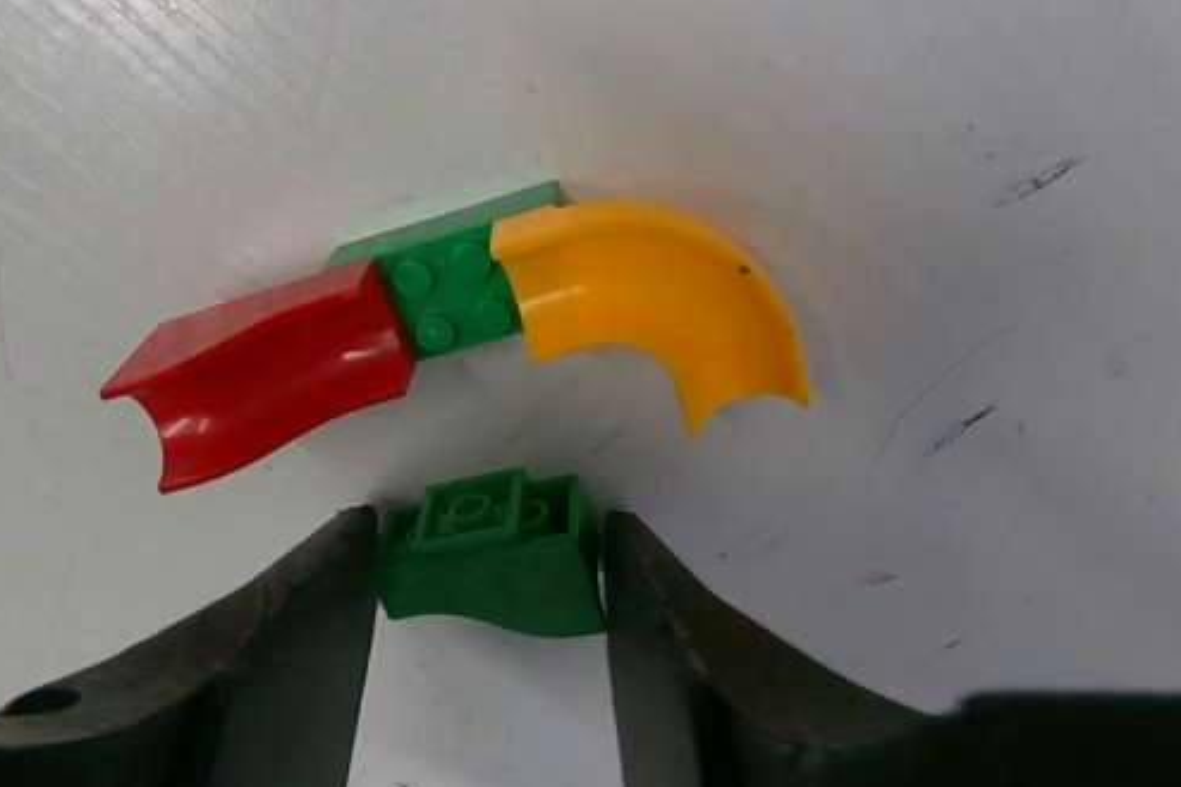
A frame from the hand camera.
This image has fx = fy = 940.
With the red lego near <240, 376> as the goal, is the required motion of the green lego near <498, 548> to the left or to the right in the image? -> left
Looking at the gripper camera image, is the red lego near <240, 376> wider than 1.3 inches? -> No.
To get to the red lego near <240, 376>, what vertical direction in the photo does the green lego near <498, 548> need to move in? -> up
